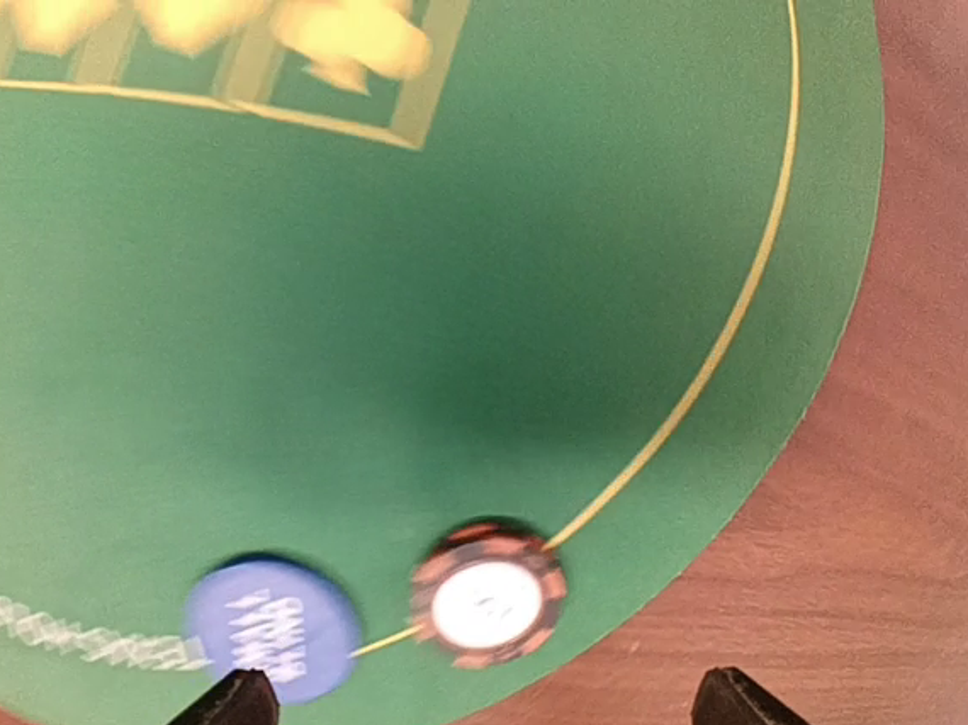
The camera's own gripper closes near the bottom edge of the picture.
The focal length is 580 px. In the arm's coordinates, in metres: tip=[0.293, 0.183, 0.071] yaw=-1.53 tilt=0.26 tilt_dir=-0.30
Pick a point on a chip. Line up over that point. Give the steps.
Chip: pixel (488, 595)
Spot straight below the gripper: (465, 578)
Gap right in the picture ~ 0.006 m
Gap up in the picture ~ -0.005 m
Picture right, in the arm's axes = (cos(yaw), sin(yaw)) = (cos(-1.53), sin(-1.53)) = (0.041, -0.999)
Picture up, in the arm's axes = (-sin(yaw), cos(yaw)) = (0.999, 0.041)
Move = gap right * picture right + gap up * picture up = 0.006 * (0.041, -0.999) + (-0.005) * (0.999, 0.041) = (-0.005, -0.006) m
Goal = tip + move = (0.293, 0.183) + (-0.005, -0.006) = (0.288, 0.177) m
Distance to move = sqrt((-0.005)**2 + (-0.006)**2) = 0.008 m
Lined up already (within 0.02 m)? 0.008 < 0.02, so yes
